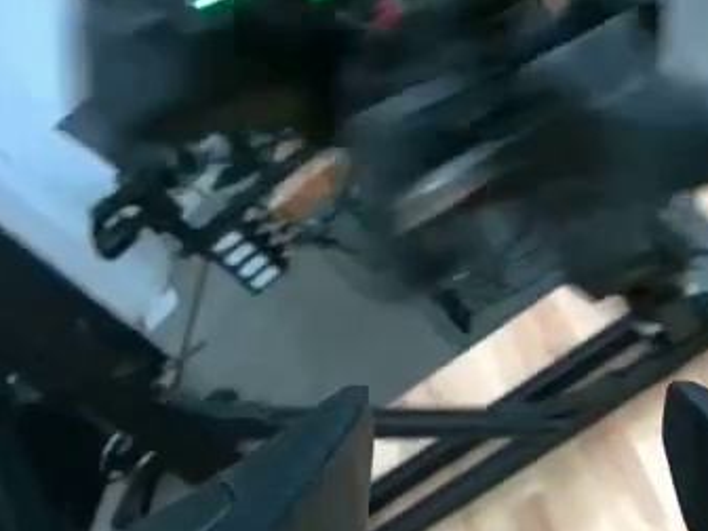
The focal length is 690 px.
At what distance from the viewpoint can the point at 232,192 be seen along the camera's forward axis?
1.749 meters

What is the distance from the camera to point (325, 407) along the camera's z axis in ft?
0.325

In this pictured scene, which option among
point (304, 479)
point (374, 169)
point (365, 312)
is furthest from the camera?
point (365, 312)

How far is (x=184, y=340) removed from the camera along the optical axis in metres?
3.837

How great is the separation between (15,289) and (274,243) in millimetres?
1270

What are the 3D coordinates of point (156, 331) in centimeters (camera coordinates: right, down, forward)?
(-110.9, 38.8, 416.3)

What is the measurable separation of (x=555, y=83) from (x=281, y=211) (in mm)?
1431

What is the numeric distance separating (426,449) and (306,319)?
233.3 centimetres

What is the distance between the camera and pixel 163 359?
11.883ft

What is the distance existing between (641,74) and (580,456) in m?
0.414

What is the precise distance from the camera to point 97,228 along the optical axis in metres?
1.554

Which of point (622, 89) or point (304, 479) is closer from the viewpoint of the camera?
point (304, 479)

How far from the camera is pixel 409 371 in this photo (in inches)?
85.97

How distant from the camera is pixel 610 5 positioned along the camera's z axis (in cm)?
24.5

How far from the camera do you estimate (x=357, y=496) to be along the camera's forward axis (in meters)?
0.094

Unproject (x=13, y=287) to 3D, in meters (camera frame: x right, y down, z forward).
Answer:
(-0.218, 0.016, 0.487)

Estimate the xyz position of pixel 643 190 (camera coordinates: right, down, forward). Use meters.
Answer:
(0.093, -0.024, 0.210)

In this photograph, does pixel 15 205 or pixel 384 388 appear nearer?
pixel 384 388

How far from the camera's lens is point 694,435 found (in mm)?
87

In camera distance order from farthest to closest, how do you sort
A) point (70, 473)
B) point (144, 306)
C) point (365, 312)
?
point (144, 306), point (70, 473), point (365, 312)

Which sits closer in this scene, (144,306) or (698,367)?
(698,367)

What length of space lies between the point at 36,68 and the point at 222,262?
2522 millimetres

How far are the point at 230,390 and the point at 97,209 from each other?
1.588 meters
